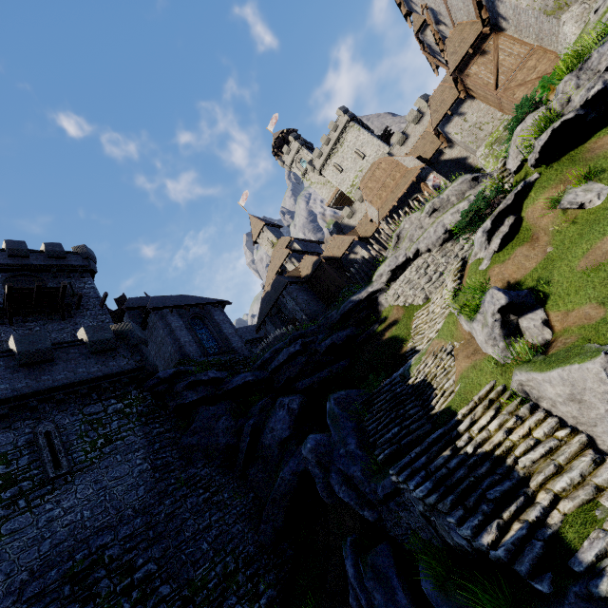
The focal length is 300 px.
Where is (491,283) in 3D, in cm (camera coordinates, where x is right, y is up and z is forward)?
(696, 76, 1127)

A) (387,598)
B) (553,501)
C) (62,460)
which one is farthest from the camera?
(62,460)

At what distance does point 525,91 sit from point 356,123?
1460 inches

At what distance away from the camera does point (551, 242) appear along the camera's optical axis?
988 cm

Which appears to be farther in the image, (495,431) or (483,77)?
(483,77)

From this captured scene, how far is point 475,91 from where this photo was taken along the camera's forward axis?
23.0 metres

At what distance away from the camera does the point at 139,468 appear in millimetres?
14828

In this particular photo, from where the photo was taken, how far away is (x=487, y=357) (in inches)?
368

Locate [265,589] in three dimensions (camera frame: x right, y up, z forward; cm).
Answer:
(-165, -1224, 1303)

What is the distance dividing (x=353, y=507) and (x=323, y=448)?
7.95ft

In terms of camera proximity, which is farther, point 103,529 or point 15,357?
point 15,357

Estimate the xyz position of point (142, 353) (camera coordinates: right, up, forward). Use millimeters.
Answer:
(-10065, -3099, 18891)

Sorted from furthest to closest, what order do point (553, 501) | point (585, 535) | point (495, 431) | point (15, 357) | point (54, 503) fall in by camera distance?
1. point (15, 357)
2. point (54, 503)
3. point (495, 431)
4. point (553, 501)
5. point (585, 535)

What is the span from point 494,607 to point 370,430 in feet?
22.3

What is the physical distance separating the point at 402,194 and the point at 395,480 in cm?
2538

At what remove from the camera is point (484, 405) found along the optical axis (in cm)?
845

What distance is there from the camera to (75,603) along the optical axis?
1055 centimetres

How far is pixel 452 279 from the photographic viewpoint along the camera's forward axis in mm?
14086

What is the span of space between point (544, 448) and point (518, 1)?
24247 millimetres

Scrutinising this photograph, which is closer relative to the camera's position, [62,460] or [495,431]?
[495,431]

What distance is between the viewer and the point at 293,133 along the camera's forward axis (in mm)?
62812

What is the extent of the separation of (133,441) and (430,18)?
1461 inches

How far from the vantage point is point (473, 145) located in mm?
24469
